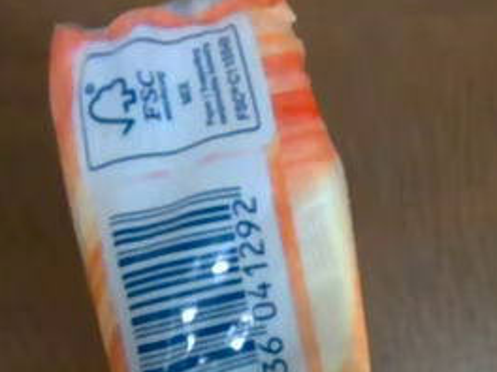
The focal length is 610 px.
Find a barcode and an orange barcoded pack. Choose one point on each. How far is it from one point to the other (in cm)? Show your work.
Barcode: pixel (196, 329), depth: about 5.9 cm
Orange barcoded pack: pixel (204, 179), depth: about 6.0 cm
Gap in the image plane: about 1.5 cm
Depth gap = 6.0 - 5.9 = 0.1 cm
Total distance = sqrt(gap in the image plane^2 + depth gap^2) = sqrt(1.5^2 + 0.1^2) = 1.5 cm
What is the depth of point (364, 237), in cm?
12.8
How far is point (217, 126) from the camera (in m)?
0.060
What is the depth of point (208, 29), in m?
0.063
